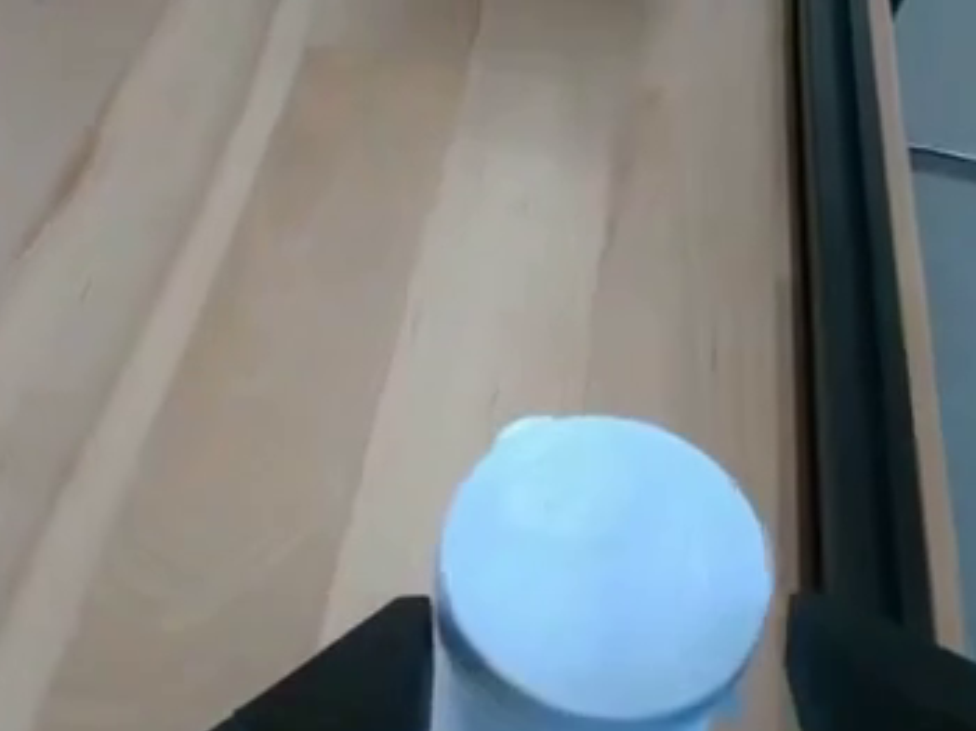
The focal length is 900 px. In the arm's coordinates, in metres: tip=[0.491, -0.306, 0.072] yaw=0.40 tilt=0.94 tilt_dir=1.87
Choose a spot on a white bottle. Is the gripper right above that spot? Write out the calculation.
White bottle: pixel (606, 545)
Going straight down, the gripper lands at: (632, 636)
Gap right in the picture ≈ -0.005 m
Gap up in the picture ≈ 0.007 m
Picture right, in the arm's axes = (cos(yaw), sin(yaw)) = (cos(0.40), sin(0.40)) = (0.921, 0.389)
Picture up, in the arm's axes = (-sin(yaw), cos(yaw)) = (-0.389, 0.921)
Move = gap right × picture right + gap up × picture up = -0.005 × (0.921, 0.389) + 0.007 × (-0.389, 0.921) = (-0.007, 0.005) m
New position = tip + move = (0.491, -0.306) + (-0.007, 0.005) = (0.484, -0.301) m
Distance to move = √((-0.007)² + 0.005²) = 0.009 m
Lined up (within 0.02 m)? 0.009 < 0.02, so yes
